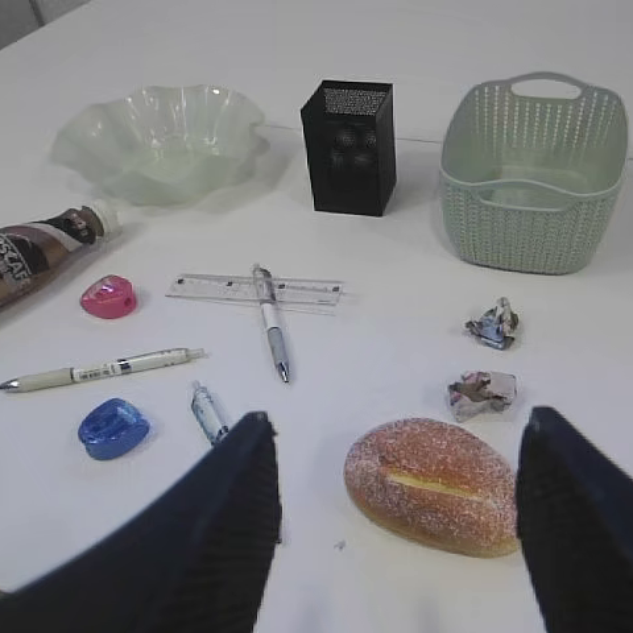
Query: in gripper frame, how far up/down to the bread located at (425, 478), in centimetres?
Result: 16.7 centimetres down
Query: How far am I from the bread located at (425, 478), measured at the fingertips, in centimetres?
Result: 24.7 centimetres
